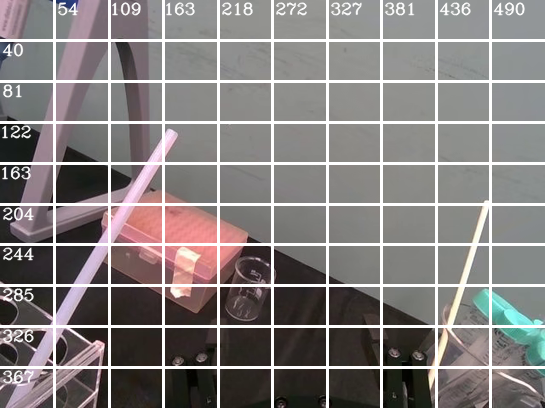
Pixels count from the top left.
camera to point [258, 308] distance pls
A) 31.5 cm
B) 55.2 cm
A
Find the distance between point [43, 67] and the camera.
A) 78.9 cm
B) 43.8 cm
A
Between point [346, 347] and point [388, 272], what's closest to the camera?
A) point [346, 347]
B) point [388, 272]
A
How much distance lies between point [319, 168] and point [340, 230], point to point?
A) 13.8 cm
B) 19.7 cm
A
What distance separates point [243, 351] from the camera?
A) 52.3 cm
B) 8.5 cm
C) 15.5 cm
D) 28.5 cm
D
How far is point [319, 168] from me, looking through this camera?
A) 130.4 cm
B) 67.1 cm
B
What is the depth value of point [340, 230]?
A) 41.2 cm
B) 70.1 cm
B
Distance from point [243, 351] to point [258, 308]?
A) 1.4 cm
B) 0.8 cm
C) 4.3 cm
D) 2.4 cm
C
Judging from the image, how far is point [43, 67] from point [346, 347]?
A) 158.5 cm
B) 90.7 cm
B
